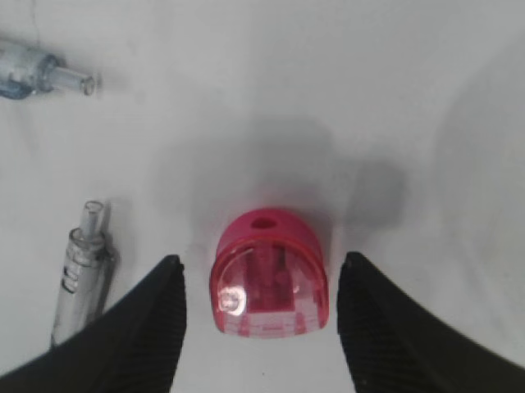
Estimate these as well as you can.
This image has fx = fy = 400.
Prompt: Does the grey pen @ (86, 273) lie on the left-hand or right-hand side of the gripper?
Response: That's left.

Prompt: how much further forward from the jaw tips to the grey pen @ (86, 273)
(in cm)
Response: About 1.0cm.

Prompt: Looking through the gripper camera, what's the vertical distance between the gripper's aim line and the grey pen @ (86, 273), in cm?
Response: Estimate: 0.9cm down.

